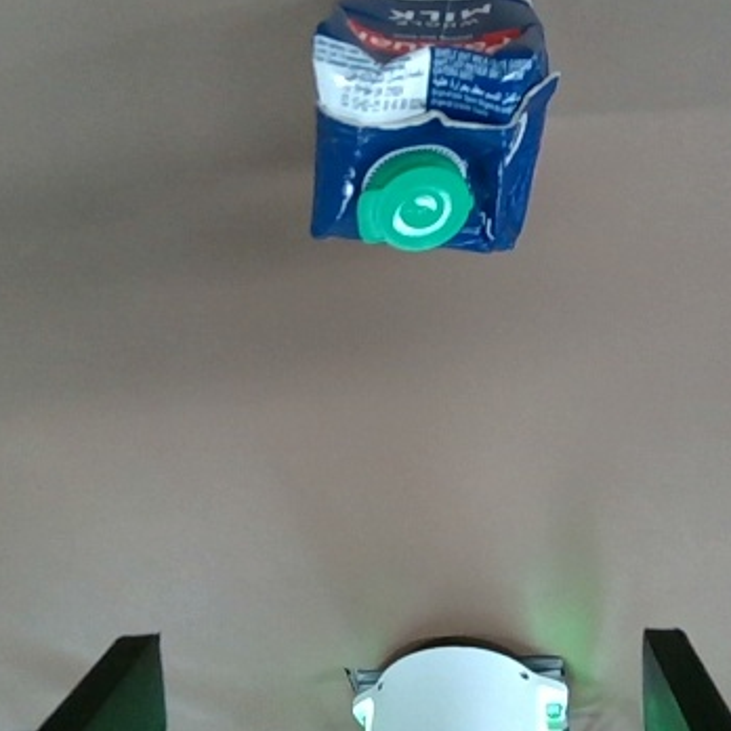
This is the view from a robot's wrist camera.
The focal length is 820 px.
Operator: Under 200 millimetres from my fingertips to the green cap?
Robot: Yes
